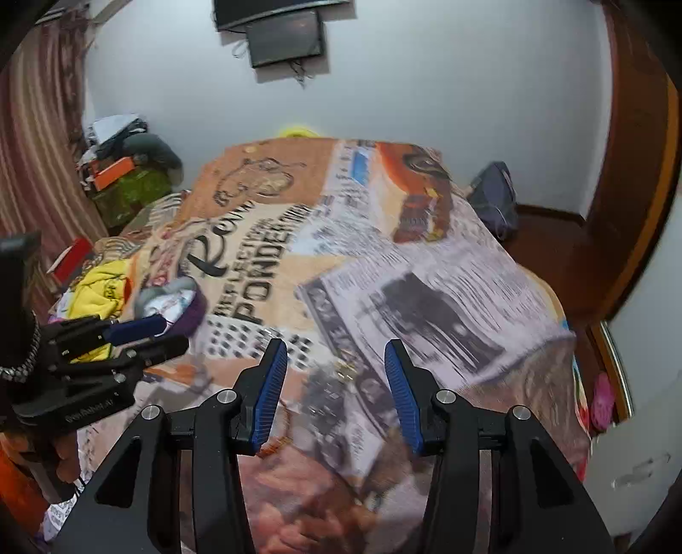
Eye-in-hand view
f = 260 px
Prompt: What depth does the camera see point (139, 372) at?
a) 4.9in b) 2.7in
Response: a)

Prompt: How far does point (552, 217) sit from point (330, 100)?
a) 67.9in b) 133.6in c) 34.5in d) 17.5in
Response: a)

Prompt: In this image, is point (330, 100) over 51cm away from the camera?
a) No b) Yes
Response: b)

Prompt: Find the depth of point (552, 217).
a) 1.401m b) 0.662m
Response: a)

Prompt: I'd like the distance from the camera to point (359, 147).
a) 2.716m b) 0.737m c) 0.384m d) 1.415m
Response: b)

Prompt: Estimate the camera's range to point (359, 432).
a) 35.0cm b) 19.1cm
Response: b)

